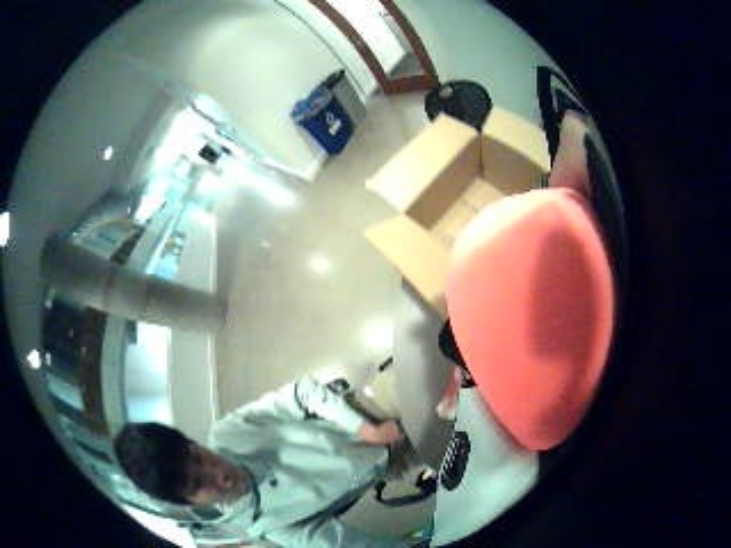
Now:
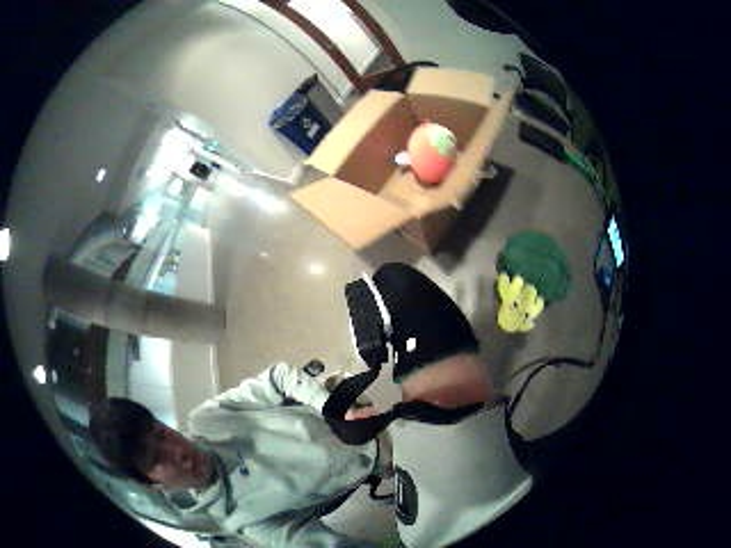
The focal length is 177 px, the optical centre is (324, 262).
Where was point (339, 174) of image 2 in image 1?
[409, 211]
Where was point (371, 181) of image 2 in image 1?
[431, 217]
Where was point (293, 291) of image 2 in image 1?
[302, 291]
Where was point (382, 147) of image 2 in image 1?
[453, 185]
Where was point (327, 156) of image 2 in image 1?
[393, 185]
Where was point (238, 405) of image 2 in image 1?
[262, 419]
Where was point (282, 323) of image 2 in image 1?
[288, 322]
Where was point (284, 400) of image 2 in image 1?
[306, 415]
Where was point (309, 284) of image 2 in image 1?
[320, 286]
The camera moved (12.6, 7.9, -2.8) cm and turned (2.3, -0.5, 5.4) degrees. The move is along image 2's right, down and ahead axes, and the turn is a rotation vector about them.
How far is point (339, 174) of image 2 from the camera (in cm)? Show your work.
Match in image 1: (409, 211)
Lens distortion: too large to triangulate
Depth ≈ 34.3 cm
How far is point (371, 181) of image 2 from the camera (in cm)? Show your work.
Match in image 1: (431, 217)
Lens distortion: too large to triangulate
Depth ≈ 38.9 cm
